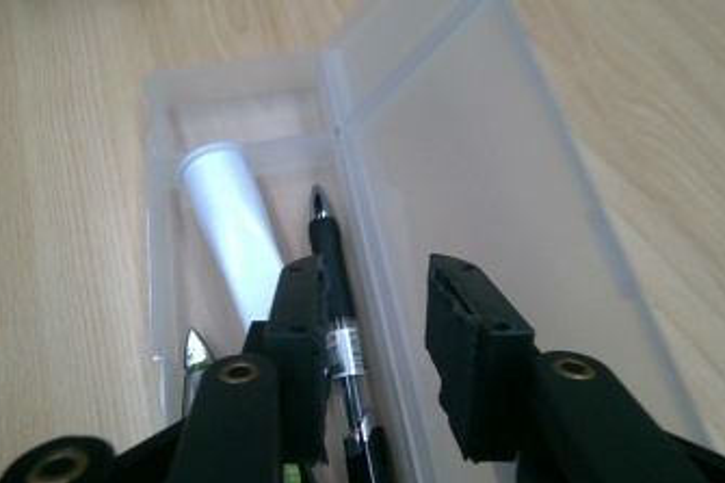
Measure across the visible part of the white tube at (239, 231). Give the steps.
Real size ≈ 2.2 cm
Opposite edges: (209, 244), (267, 221)
Size in the image = √((267 - 209)² + (244 - 221)²) = 62 px
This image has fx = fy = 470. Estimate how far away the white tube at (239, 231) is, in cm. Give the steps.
Distance from the camera = focal length × real size / size in the image = 470 × 2.2 / 62 = 16.7 cm
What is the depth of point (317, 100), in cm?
20.6
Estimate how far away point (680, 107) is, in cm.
20.5
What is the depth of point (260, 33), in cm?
22.2
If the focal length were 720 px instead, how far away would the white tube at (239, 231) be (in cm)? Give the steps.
Distance from the camera = focal length × real size / size in the image = 720 × 2.2 / 62 = 25.5 cm
